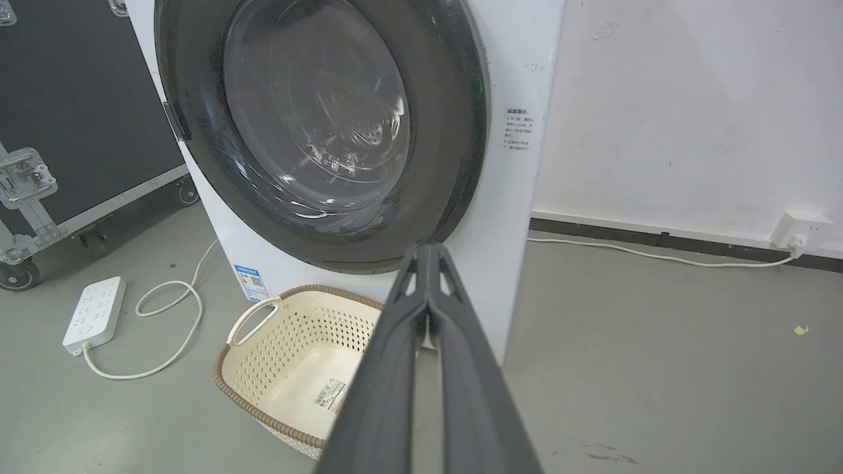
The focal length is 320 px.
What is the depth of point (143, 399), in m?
0.610
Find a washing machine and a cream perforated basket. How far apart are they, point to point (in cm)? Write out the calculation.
Washing machine: pixel (355, 107), depth ≈ 45.2 cm
Cream perforated basket: pixel (285, 369), depth ≈ 63.6 cm
Gap across the image ≈ 48.1 cm
Depth gap = 63.6 − 45.2 = 18.4 cm
Straight-line distance = √(gap across the image² + depth gap²) = √(48.1² + 18.4²) = 51.5 cm
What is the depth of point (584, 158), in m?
0.858
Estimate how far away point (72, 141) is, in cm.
86.0
